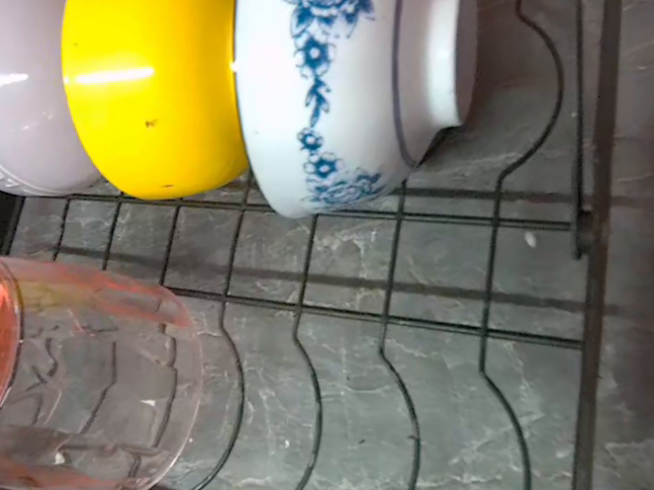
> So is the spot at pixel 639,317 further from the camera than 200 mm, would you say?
yes
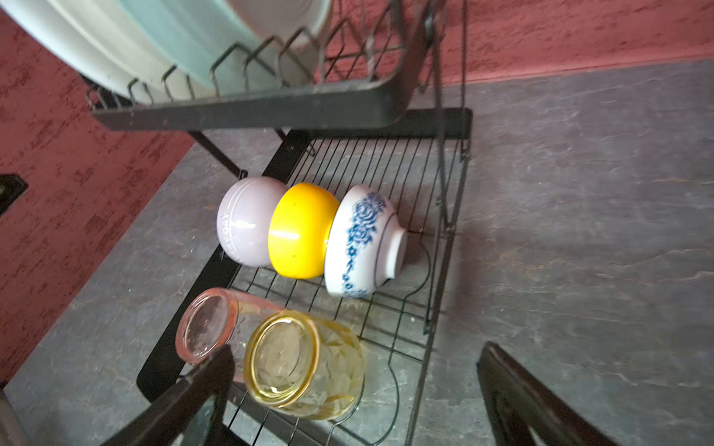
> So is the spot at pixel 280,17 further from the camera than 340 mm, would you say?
no
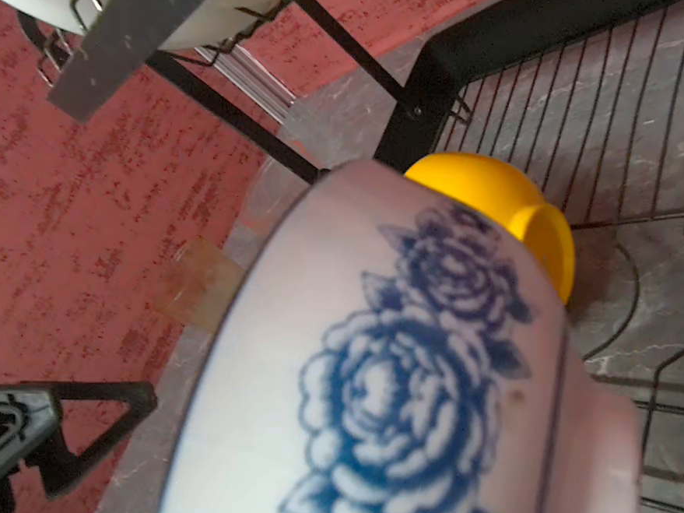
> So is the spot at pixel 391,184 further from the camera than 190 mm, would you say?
no
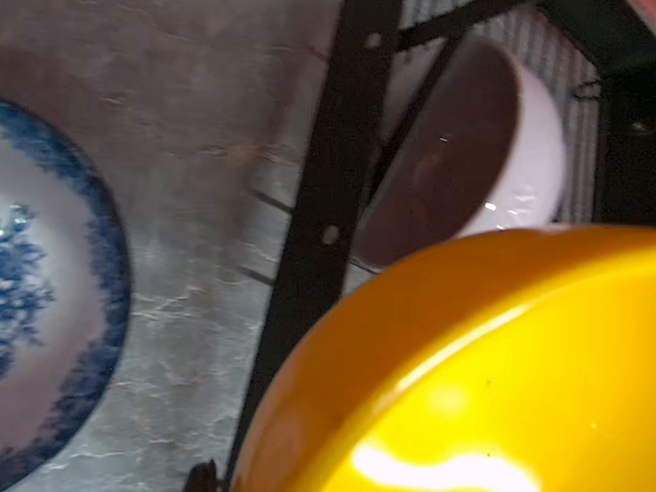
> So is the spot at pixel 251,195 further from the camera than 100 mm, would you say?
yes
